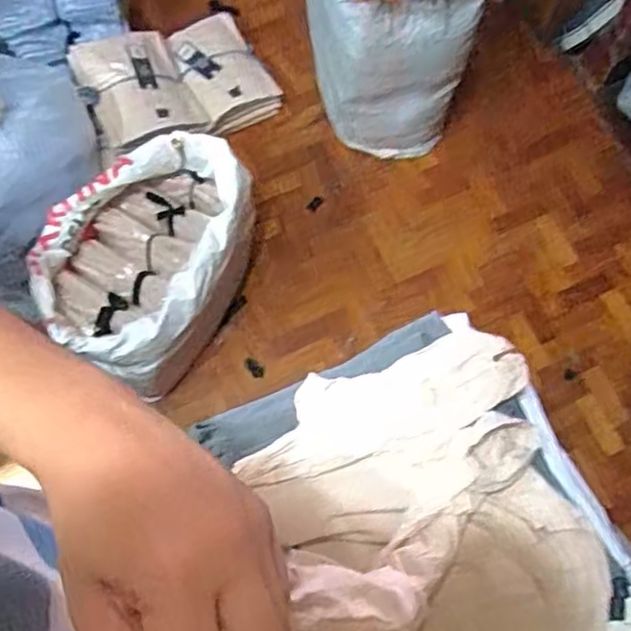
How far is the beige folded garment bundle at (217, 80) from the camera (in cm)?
158.2
